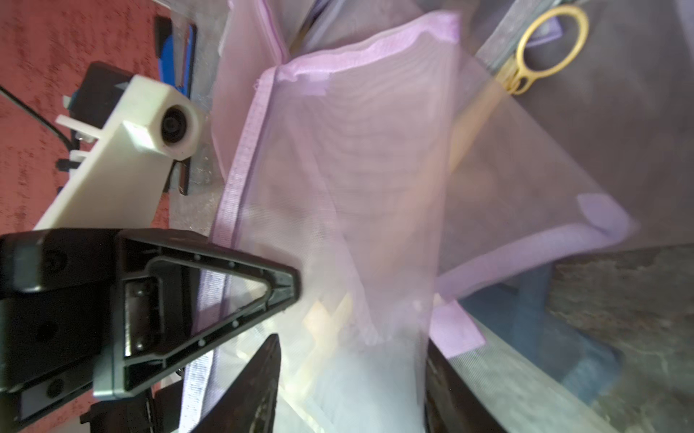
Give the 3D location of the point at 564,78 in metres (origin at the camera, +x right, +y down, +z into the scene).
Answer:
(0.101, -0.057, 0.110)

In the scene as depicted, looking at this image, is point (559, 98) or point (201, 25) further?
point (201, 25)

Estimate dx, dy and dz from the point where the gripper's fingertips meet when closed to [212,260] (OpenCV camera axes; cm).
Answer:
(-6.0, -3.0, 1.6)

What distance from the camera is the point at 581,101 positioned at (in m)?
0.106

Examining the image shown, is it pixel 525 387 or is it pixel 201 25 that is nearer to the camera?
pixel 525 387

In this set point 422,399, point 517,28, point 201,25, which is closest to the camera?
point 422,399

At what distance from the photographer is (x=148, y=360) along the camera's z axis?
9.9 cm

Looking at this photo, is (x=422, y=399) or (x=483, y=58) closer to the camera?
(x=422, y=399)

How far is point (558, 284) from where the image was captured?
0.117m

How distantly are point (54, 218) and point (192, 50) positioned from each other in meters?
0.479

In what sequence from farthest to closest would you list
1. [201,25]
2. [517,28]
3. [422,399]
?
[201,25]
[517,28]
[422,399]

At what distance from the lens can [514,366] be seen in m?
0.123

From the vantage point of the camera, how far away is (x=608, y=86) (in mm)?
101

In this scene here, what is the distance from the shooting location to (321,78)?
151 mm

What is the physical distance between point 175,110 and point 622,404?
0.803ft

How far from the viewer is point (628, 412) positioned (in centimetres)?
10.3

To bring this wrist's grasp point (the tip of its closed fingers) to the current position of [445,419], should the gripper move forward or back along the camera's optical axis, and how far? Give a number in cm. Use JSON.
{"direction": "back", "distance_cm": 2.7}

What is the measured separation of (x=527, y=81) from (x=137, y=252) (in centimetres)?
18.9

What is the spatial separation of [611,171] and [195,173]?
53.2 centimetres

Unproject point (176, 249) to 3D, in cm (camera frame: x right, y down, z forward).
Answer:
(-7.2, 1.5, 10.5)

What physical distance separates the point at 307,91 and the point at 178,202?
1.671 feet

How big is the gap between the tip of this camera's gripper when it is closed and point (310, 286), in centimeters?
3.5

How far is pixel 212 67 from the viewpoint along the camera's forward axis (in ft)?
1.307

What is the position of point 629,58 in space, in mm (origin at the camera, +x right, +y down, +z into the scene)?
(115, -58, 97)

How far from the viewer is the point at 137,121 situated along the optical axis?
111mm

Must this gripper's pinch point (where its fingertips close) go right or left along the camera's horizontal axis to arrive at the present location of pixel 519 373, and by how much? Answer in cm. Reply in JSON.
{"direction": "right", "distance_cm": 8.9}

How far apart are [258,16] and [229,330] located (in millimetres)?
209
